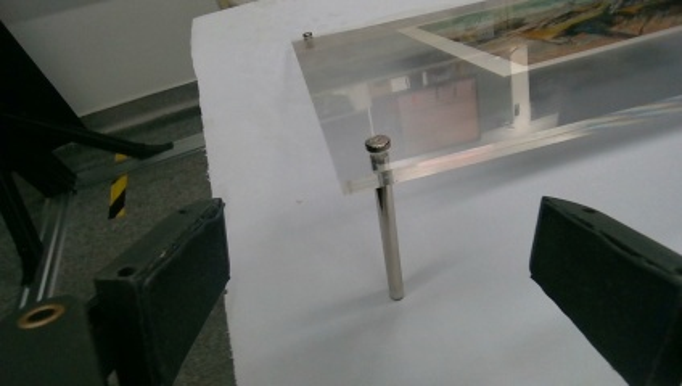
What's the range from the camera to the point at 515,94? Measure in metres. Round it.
0.22 m.
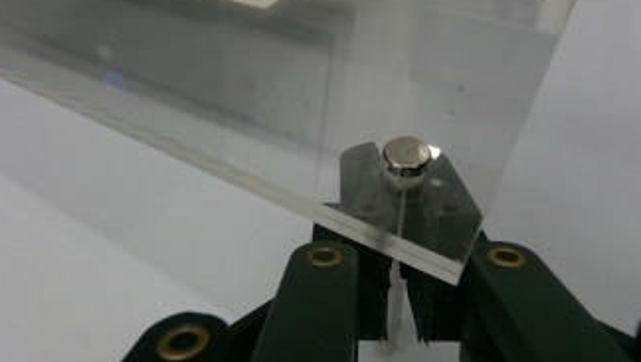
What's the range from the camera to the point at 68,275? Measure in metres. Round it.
0.15 m.
